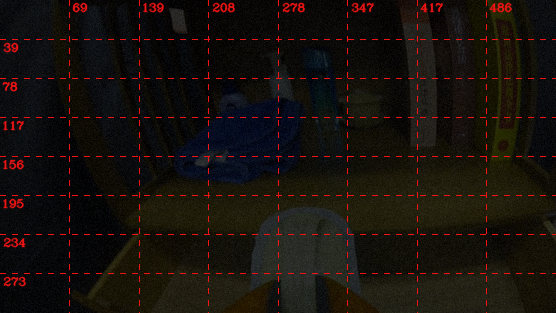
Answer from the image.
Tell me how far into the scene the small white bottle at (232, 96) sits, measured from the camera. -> about 545 millimeters
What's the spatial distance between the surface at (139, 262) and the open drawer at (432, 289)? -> about 393 millimeters
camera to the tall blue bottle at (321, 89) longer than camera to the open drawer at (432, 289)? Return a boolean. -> true
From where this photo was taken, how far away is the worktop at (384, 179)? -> about 299 millimeters
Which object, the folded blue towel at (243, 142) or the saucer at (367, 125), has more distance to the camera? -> the saucer
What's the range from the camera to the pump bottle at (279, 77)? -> about 507 millimeters
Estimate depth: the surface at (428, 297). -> about 235 millimeters
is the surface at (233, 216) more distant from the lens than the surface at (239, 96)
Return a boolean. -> false
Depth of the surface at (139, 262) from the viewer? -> about 304 millimeters
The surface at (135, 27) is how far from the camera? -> about 358 millimeters
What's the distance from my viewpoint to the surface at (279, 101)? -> about 413 millimeters
